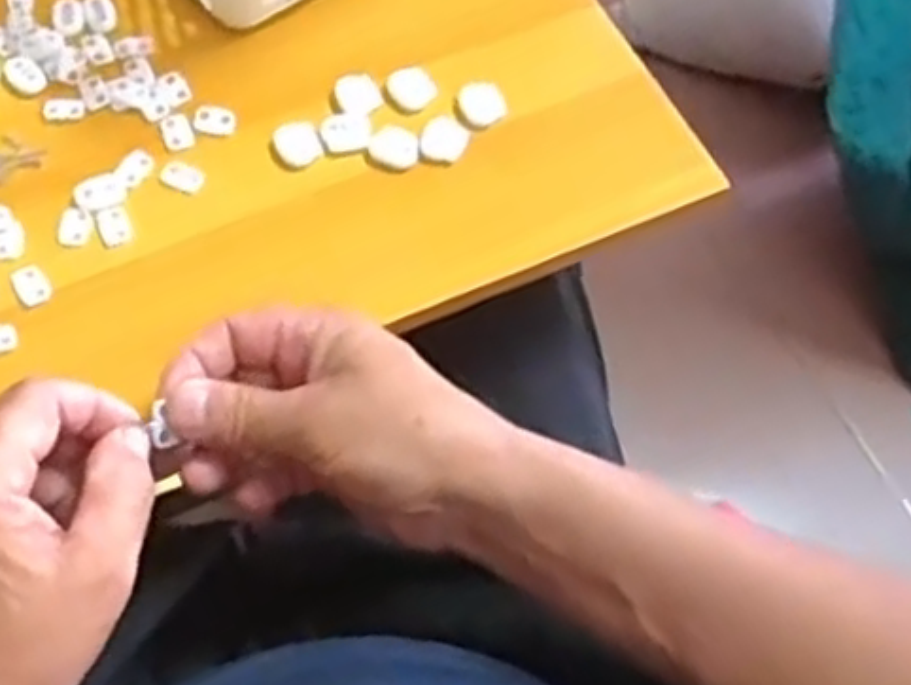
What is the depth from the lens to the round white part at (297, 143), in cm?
53.4
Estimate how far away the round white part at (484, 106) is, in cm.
54.3
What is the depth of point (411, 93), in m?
0.541
